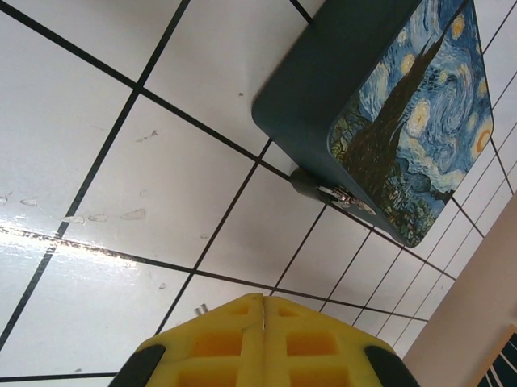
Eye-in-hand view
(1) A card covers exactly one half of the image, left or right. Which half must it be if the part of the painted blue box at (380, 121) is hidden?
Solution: right
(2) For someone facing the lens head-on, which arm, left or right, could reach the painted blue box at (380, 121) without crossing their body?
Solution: left
